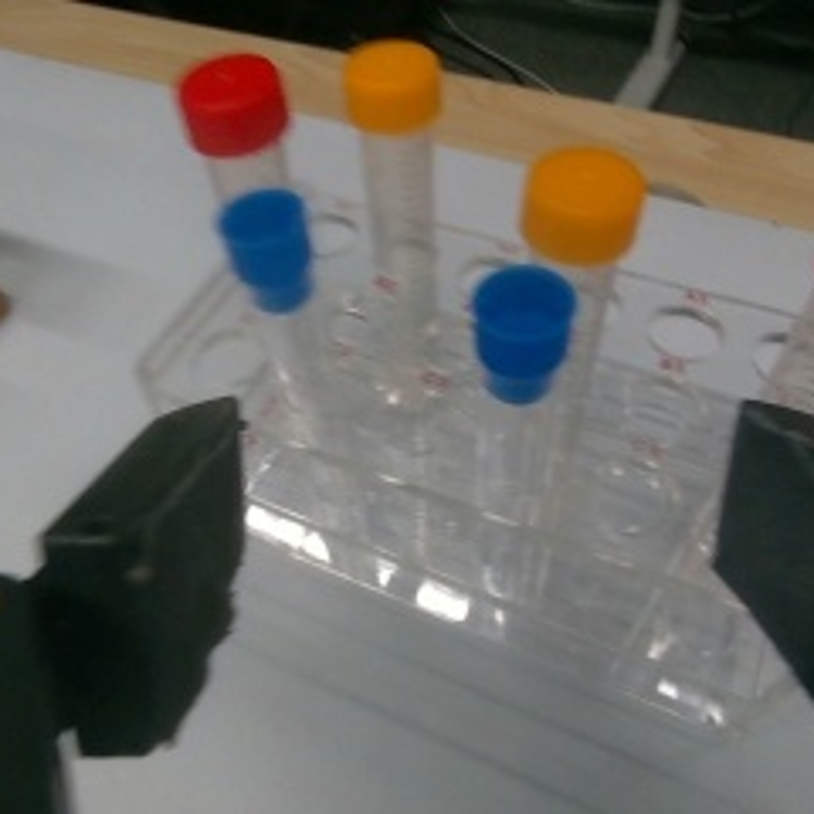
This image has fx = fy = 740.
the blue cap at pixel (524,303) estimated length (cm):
2.2
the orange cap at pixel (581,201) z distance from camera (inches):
4.8
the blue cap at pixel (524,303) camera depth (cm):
11.5
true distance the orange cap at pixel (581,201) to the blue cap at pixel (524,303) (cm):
2.2
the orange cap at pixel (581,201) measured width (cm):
1.8
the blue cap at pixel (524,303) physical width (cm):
1.4
